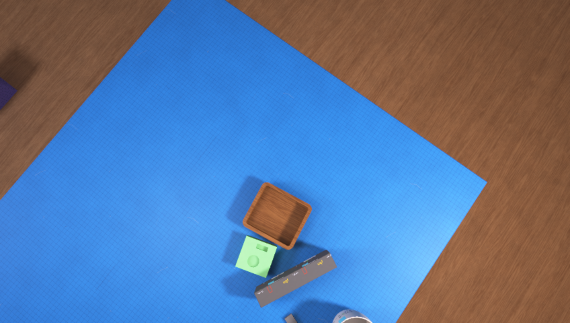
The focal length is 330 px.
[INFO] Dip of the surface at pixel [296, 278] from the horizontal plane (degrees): 0
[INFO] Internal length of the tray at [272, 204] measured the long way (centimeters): 10.1
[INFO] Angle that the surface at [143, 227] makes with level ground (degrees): 0
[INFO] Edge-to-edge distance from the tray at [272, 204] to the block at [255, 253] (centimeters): 0.5
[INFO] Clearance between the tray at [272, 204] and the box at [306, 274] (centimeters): 3.8
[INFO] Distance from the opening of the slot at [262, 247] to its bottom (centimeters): 0.7
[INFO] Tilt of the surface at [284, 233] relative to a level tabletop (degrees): 0
